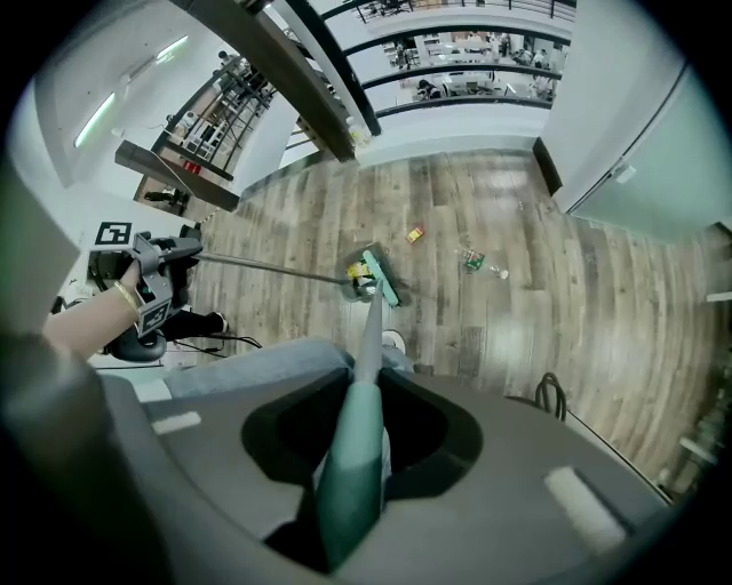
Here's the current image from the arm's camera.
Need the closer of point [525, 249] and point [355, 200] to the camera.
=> Point [525, 249].
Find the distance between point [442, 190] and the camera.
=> 30.4 inches.
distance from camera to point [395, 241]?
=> 33.0 inches.
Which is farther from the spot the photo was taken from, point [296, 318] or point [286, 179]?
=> Point [286, 179].
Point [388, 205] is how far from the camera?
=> 34.5 inches.
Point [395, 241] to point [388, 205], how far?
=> 8.6 inches.
